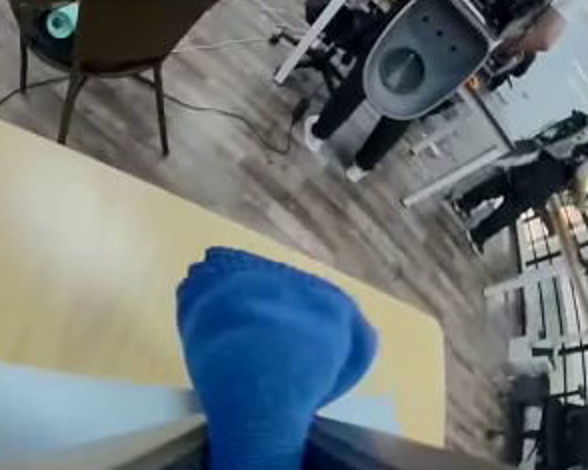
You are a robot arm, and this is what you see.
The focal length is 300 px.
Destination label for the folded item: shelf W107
Q: What distance separates pixel (117,73) from the camera? I need it in inches. Digits only.
A: 26.5
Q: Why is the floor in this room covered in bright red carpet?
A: It isn't; it's grayish-brown wood-look planks.
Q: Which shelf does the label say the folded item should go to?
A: Shelf W107
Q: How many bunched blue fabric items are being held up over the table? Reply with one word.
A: One
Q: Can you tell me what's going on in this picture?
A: A bunched piece of blue fabric is held over a light wooden table, with chairs, desks and people standing on a wood-look floor in the background.
Q: distance from camera to pixel (257,423)? I need it in inches. Digits only.
A: 2.7
Q: Say which is nearer to the lens: pixel (463,143) or pixel (159,75).
A: pixel (159,75)
Q: Depth to the brown chair seen at (111,13), please. I need it in inches. Digits only.
A: 18.9
